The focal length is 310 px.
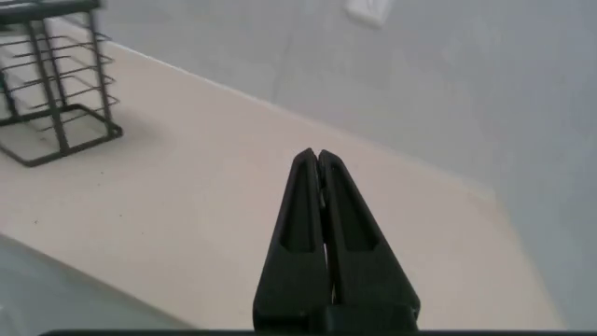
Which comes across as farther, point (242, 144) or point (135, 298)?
point (242, 144)

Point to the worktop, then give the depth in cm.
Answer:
(206, 205), 42.6 cm

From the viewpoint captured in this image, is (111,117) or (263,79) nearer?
(111,117)

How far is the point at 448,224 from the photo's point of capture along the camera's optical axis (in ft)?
1.763

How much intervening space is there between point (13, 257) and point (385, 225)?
19.03 inches

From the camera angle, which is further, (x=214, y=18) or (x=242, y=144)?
(x=214, y=18)

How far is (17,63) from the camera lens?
1.953 ft

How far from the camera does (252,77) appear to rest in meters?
0.819

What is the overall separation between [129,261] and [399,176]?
49.0cm

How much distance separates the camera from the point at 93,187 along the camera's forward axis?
1.326 feet

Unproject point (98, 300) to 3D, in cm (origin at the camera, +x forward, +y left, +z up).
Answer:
(32.8, 21.5, -14.4)

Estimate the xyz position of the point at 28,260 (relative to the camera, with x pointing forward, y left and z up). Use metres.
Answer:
(0.330, 0.293, -0.101)

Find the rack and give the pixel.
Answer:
(56, 84)

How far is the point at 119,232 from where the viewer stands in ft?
1.186

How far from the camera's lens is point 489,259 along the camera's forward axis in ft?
1.616

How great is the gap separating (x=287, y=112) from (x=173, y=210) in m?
0.379

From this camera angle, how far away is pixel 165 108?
592 millimetres

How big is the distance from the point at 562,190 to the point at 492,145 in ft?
0.706

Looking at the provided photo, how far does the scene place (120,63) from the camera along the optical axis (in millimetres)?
693
